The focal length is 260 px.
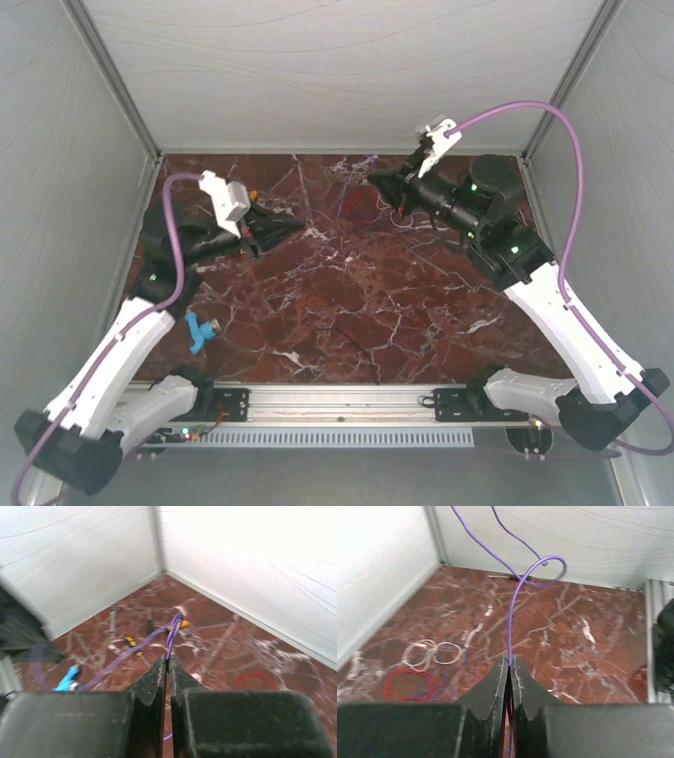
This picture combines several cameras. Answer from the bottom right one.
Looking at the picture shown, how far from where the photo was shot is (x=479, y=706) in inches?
3.06

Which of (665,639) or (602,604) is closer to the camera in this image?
(665,639)

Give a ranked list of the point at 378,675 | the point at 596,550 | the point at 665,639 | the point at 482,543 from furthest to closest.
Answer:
the point at 482,543 > the point at 596,550 > the point at 378,675 > the point at 665,639

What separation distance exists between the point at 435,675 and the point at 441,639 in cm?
11.4

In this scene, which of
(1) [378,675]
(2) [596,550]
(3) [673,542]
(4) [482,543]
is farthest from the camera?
(4) [482,543]

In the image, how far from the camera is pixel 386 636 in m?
0.698

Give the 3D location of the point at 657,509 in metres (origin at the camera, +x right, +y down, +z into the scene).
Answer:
(0.387, -0.314, 0.634)

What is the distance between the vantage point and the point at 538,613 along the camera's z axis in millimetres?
711

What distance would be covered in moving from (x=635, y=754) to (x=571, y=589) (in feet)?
2.561

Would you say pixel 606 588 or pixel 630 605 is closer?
pixel 630 605

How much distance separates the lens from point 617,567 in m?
0.780

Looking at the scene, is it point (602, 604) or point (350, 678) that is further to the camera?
point (602, 604)

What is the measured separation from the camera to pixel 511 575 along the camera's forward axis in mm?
853

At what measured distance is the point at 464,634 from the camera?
0.678 metres

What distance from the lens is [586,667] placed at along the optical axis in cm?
57.1

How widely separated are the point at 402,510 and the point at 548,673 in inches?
25.00

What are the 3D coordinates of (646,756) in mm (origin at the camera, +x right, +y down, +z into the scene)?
(17, 15, 30)

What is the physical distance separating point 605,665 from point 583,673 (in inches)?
2.13

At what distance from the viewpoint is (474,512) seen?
2.686 ft

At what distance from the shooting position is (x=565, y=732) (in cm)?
3.2

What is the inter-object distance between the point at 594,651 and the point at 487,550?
1.668 feet

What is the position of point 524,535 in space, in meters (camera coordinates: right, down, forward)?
(0.061, -0.310, 0.815)

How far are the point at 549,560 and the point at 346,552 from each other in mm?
587
